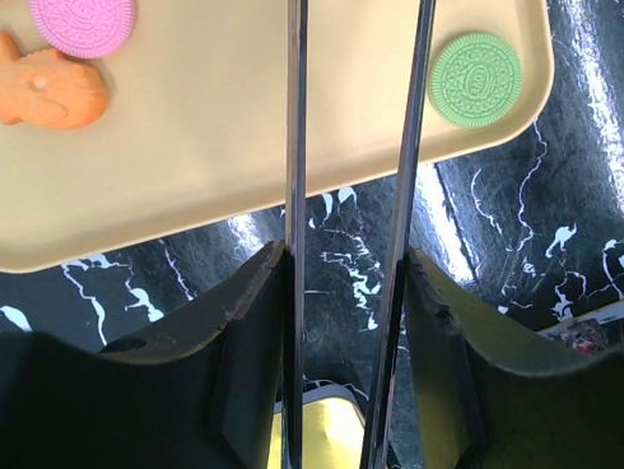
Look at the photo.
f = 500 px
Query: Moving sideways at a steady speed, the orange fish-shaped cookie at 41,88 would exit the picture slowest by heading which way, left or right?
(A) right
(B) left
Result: (A)
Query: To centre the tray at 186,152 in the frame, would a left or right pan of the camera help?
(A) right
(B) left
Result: (B)
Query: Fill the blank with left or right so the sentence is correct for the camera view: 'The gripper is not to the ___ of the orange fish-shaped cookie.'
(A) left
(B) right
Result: (A)
